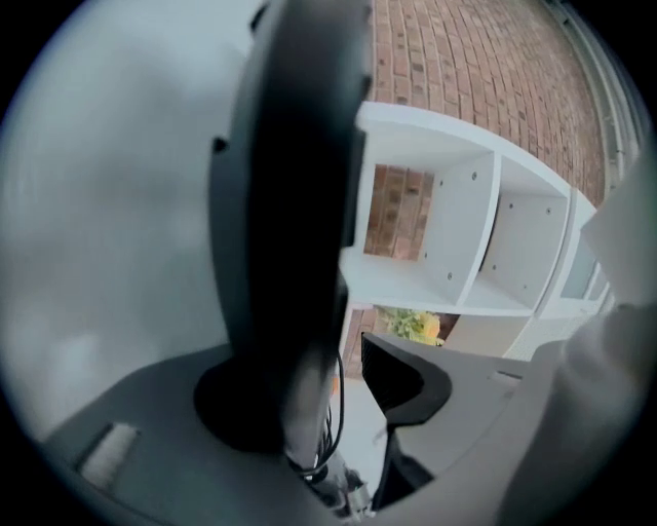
camera to the surface at (409, 189) distance pls
Answer in cm.
about 44.4 centimetres
Can you estimate how far the surface at (371, 211) is from the surface at (430, 154)? Answer in cm.
about 27.1 centimetres
How far do you reckon the surface at (409, 189) is from the surface at (406, 278)? Answer in cm.
about 31.5 centimetres
